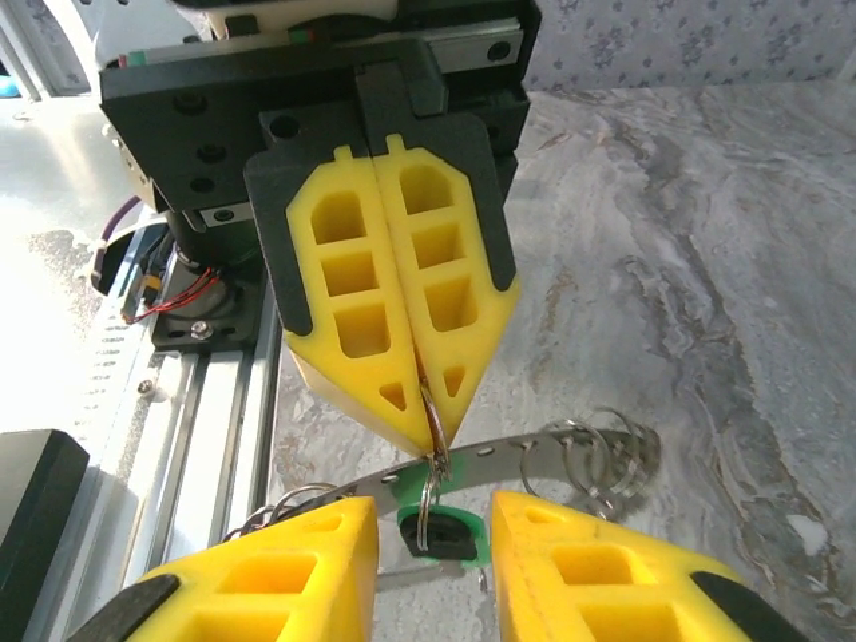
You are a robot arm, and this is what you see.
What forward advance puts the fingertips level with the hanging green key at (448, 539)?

1.4 cm

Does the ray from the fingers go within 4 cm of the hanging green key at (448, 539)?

yes

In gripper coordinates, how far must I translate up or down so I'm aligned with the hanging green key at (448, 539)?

down by 2.0 cm

